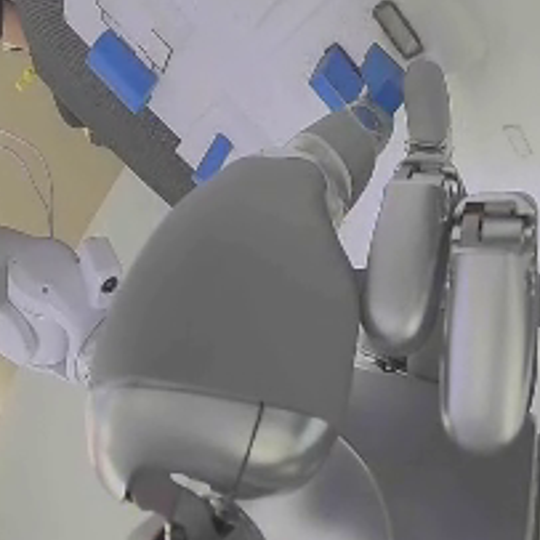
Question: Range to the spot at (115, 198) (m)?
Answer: 1.571 metres

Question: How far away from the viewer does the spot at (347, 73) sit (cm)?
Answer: 14.9 centimetres

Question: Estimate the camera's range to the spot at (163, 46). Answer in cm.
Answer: 20.9 centimetres

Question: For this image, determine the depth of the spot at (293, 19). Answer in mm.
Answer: 155 millimetres

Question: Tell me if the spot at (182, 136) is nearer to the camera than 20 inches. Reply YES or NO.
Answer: YES

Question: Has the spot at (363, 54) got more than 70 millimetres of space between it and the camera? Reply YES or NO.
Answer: YES

